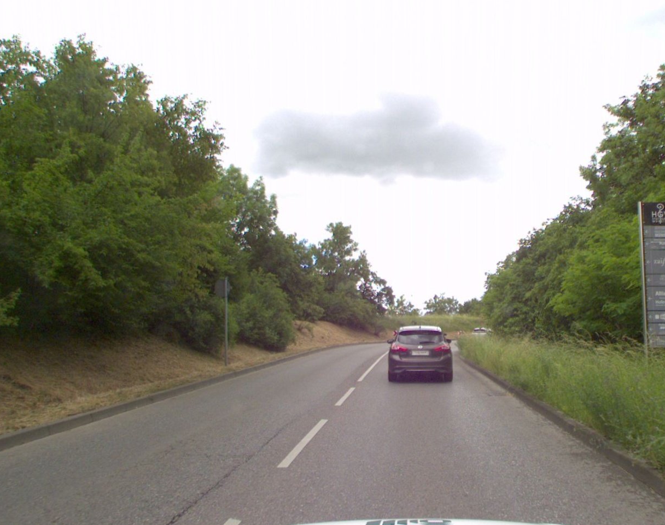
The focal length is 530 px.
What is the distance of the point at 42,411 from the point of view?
8878 mm

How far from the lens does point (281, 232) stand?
36.9m

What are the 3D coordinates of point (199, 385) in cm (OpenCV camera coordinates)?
(-310, 295, 1300)

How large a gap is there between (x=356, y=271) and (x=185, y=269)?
138 ft

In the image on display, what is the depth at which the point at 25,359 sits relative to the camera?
11.8m

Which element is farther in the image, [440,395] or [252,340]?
[252,340]

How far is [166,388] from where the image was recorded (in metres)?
11.7

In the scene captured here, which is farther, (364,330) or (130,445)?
(364,330)

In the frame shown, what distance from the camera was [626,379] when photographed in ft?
17.0

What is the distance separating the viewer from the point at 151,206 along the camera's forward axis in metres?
12.7

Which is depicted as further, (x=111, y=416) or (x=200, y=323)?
(x=200, y=323)

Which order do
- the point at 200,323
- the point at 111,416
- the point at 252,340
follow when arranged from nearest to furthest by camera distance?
the point at 111,416 → the point at 200,323 → the point at 252,340

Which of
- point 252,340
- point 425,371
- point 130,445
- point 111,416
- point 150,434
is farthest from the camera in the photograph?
point 252,340

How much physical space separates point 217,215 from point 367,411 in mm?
18306

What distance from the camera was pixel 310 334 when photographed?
1533 inches

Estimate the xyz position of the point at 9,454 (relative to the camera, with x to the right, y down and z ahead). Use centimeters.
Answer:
(-377, 228, 664)

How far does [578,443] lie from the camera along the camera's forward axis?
244 inches

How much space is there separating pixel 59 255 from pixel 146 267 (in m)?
1.82

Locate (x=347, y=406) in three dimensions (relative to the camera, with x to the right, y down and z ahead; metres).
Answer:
(0.32, 2.71, 9.91)

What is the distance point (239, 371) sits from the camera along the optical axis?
15994 mm

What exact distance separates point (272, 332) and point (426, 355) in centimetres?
1396

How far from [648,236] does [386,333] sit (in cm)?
4365

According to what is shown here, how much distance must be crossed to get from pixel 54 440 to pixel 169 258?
20.6 feet
